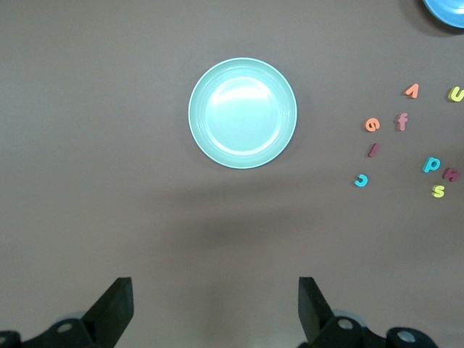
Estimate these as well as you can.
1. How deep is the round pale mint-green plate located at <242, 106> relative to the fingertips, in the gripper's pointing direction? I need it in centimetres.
roughly 37.7 cm
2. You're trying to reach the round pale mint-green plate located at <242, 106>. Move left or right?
right
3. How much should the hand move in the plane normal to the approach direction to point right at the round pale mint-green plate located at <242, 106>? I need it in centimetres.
2.5 cm to the right, 16.1 cm up
